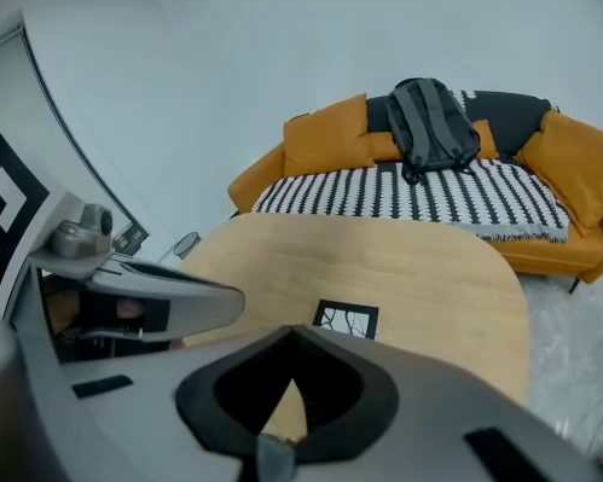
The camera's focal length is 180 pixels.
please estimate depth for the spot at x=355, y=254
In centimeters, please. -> 41.0 centimeters.
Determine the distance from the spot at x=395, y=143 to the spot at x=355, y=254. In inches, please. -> 26.1 inches.
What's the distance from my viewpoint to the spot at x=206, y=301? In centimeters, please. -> 9.3 centimeters.
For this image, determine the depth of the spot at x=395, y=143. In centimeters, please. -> 74.0 centimeters.
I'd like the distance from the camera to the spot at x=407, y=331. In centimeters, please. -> 26.2 centimeters.
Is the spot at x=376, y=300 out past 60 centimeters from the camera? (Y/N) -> N.
